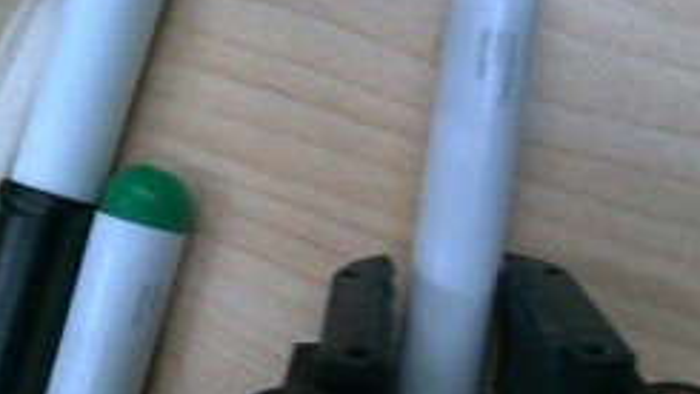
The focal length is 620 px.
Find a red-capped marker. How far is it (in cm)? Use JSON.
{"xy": [470, 161], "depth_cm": 9.8}
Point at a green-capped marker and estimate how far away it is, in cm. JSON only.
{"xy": [115, 321], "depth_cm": 10.5}
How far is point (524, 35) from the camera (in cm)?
9.7
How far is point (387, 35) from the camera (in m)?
0.113
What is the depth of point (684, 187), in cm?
10.9
